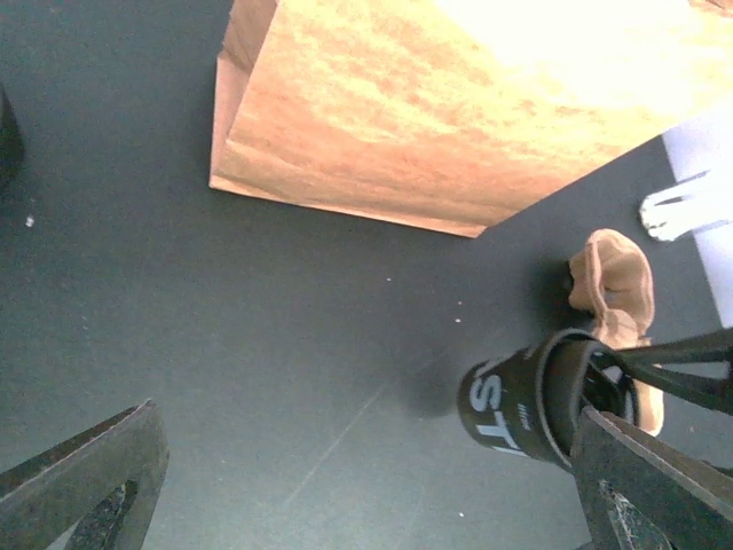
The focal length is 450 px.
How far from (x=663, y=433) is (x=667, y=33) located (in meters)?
0.479

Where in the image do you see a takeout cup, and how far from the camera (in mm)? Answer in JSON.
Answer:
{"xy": [518, 403], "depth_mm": 275}

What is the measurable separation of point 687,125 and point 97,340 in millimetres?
878

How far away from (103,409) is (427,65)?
0.268 m

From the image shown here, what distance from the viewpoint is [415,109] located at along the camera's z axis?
0.831 feet

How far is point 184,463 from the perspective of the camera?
0.922ft

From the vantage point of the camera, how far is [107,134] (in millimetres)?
309

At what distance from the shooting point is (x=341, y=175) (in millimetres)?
317

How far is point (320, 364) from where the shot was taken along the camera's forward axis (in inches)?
13.45

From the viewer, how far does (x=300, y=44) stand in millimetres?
212

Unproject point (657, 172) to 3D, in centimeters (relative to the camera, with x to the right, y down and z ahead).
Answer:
(44.6, -16.2, 68.4)

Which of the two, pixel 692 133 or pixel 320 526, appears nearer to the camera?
pixel 320 526

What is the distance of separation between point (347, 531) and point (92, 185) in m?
0.296

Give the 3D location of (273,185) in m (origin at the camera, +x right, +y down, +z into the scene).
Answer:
(-0.069, -0.068, 0.327)

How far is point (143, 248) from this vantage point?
11.88 inches

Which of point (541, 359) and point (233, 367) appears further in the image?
point (233, 367)

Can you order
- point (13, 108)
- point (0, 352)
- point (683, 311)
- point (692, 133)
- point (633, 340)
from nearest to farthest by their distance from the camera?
point (0, 352), point (13, 108), point (633, 340), point (683, 311), point (692, 133)

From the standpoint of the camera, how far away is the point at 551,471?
426 mm
